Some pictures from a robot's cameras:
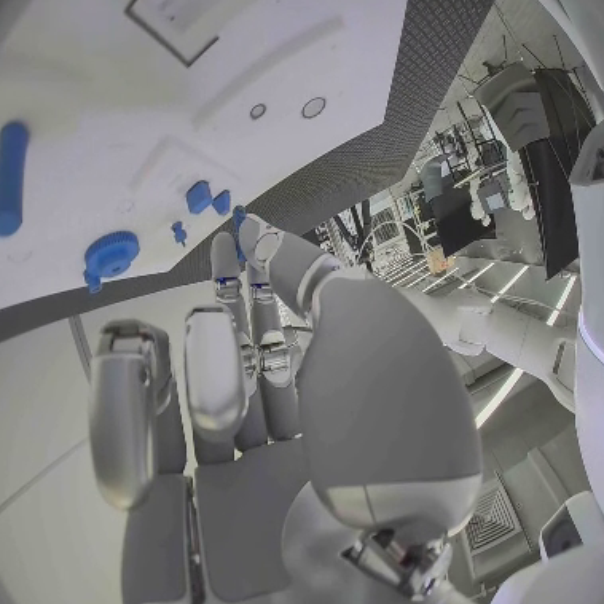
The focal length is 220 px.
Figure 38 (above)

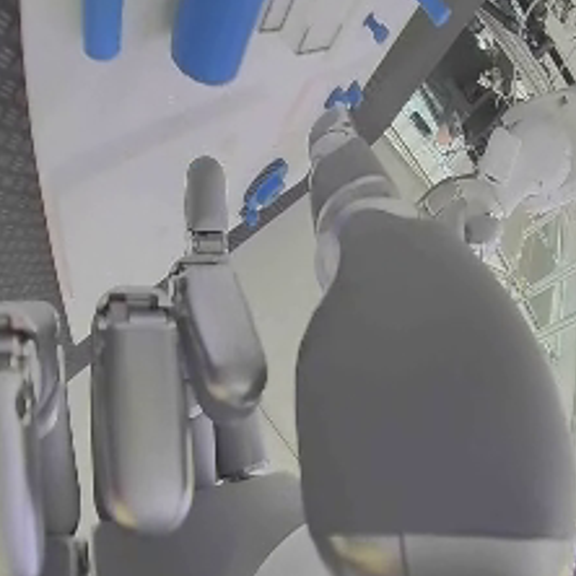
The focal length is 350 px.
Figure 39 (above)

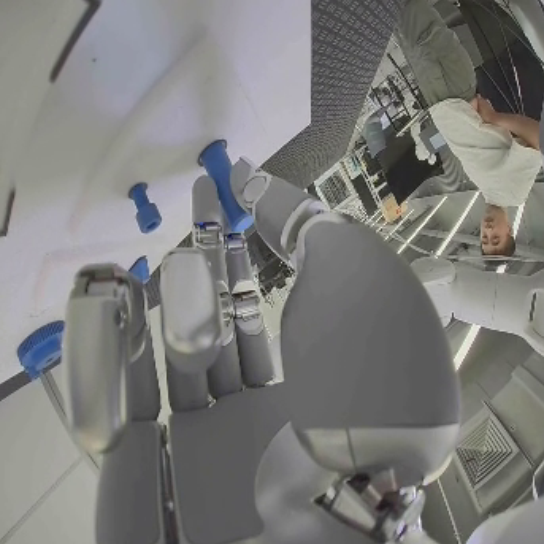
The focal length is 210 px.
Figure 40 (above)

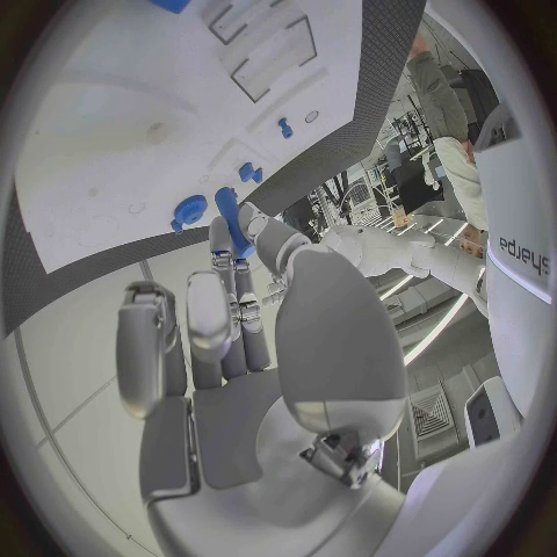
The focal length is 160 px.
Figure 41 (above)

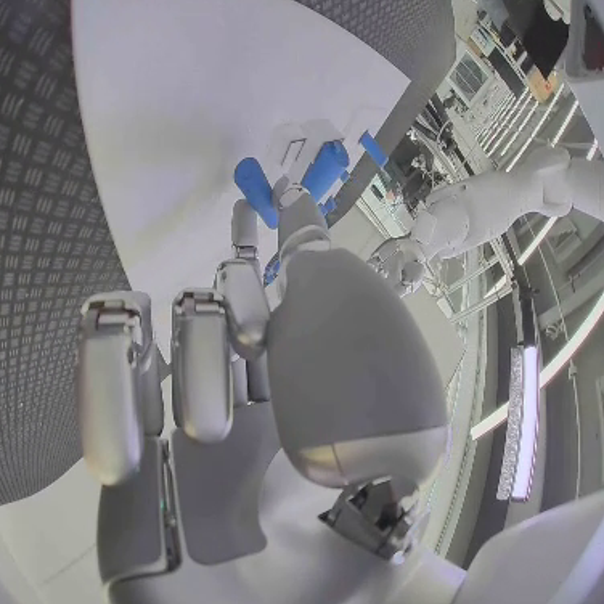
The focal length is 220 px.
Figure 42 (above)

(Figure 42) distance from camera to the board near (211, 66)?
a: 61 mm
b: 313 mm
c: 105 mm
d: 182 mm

a

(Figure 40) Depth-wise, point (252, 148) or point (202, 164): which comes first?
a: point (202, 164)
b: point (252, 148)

a

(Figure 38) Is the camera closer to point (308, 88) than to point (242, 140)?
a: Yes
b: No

a

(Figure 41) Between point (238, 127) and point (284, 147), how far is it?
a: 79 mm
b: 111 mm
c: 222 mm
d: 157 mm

b

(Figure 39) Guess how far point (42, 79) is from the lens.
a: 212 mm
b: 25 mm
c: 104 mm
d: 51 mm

c

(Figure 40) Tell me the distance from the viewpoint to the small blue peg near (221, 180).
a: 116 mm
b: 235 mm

a

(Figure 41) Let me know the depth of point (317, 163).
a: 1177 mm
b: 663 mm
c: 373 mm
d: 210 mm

c

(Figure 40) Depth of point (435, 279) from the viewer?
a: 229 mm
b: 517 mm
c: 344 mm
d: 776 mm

c

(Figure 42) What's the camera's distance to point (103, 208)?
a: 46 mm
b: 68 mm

b

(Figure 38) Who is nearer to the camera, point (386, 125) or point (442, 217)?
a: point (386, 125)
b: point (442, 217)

a

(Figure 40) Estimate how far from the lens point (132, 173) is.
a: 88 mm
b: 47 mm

a

